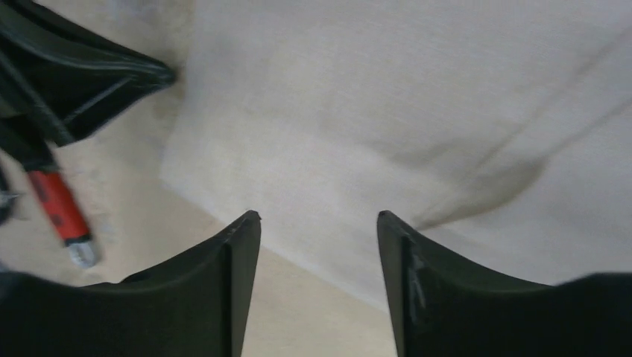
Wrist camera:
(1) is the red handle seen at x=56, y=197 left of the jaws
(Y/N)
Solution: Y.
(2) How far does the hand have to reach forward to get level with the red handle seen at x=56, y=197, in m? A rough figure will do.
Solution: ~0.10 m.
